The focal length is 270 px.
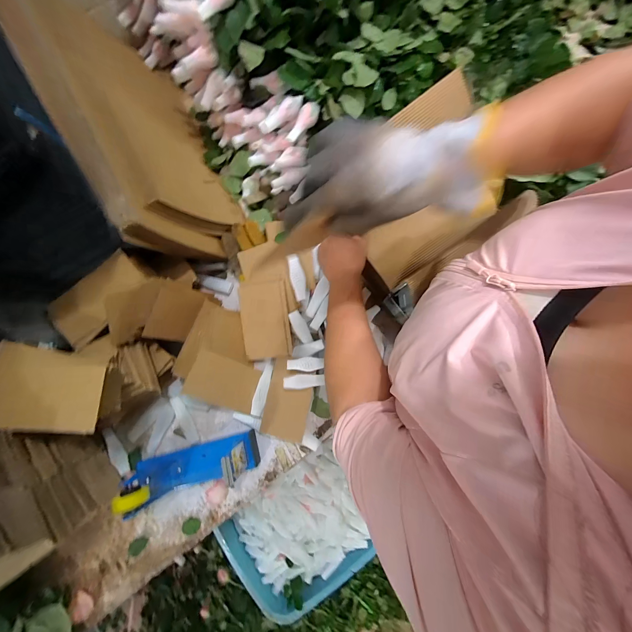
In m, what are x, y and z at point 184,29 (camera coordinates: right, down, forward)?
(-0.221, -0.483, 0.447)

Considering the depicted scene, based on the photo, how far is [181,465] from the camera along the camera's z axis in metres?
0.470

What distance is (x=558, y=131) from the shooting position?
240 mm

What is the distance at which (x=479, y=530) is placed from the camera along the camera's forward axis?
0.432 ft

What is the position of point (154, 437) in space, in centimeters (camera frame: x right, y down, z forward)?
(-31.1, 23.5, 51.1)

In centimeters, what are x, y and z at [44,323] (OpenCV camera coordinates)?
(-42.1, 1.2, 41.1)

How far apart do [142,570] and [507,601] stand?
24.99 inches

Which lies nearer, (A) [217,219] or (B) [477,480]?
(B) [477,480]

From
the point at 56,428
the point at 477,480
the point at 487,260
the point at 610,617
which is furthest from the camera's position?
the point at 56,428

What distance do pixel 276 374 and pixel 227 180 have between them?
0.423 metres

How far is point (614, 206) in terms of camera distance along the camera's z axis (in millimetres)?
187

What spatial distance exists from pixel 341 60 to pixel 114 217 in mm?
474

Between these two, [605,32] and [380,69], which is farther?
[605,32]

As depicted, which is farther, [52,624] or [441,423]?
[52,624]

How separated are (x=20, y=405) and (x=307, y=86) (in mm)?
660

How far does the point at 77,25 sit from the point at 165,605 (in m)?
2.137

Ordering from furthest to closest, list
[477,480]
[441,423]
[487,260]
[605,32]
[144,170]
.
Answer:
[605,32]
[144,170]
[487,260]
[441,423]
[477,480]

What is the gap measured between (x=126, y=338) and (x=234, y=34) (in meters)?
0.540

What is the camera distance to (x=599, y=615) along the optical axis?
0.092 m

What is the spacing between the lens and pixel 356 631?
1386 millimetres

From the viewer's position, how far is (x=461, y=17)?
0.510m

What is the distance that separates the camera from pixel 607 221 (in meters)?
0.185

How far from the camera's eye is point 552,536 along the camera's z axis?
109 mm
